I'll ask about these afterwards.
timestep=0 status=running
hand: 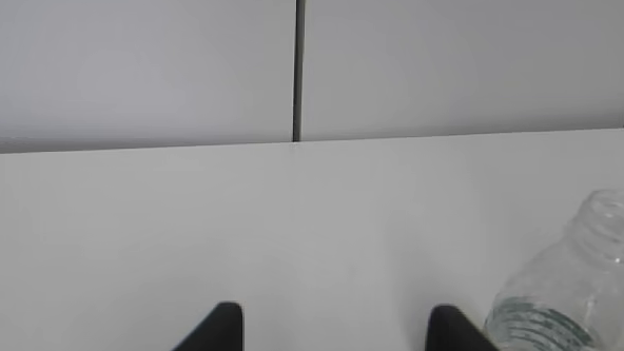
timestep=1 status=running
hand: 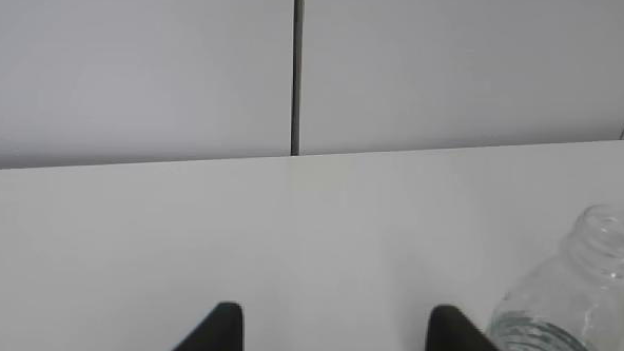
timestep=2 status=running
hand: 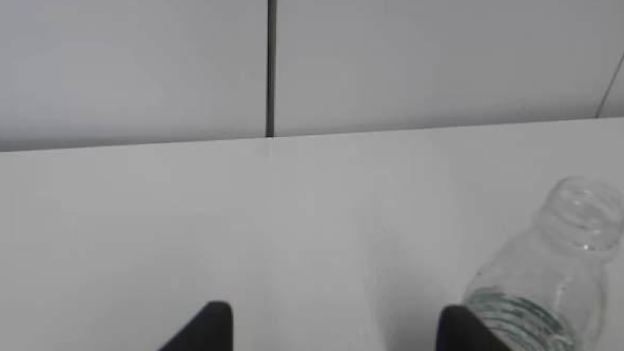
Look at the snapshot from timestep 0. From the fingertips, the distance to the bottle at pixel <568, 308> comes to 13 centimeters.
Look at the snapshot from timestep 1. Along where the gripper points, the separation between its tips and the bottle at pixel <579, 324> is 8 centimeters.
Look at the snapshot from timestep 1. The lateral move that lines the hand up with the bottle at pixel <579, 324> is 10 centimeters to the right.
